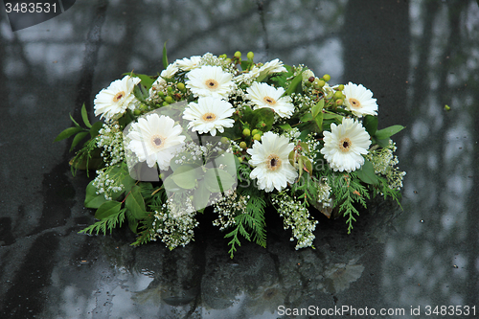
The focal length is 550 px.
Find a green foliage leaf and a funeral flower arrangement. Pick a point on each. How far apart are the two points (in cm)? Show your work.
Green foliage leaf: at (105, 223), depth ~ 90.7 cm
Funeral flower arrangement: at (231, 150), depth ~ 84.1 cm
Gap across the image ~ 23.8 cm
Depth gap = 90.7 - 84.1 = 6.6 cm
Distance = sqrt(gap across the image**2 + depth gap**2) = sqrt(23.8**2 + 6.6**2) = 24.7 cm
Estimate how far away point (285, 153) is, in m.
0.829
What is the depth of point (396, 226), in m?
0.949
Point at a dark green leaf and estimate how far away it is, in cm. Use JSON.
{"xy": [136, 203], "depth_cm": 86.6}
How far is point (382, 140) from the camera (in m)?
0.937
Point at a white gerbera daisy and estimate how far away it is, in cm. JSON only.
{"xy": [272, 162], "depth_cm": 83.3}
